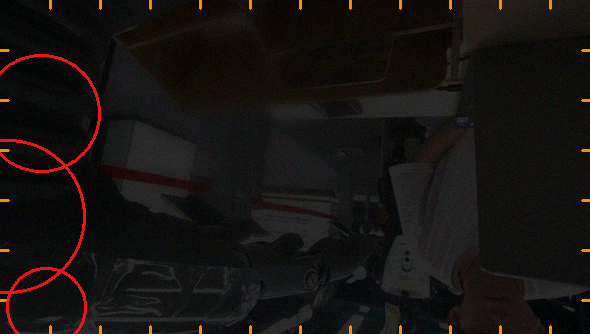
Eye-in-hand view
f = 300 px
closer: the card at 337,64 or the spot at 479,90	the card at 337,64
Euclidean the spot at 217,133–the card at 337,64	130 cm
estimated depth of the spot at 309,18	17 cm
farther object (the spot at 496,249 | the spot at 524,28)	the spot at 524,28
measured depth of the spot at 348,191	354 cm
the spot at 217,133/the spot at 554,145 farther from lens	the spot at 217,133
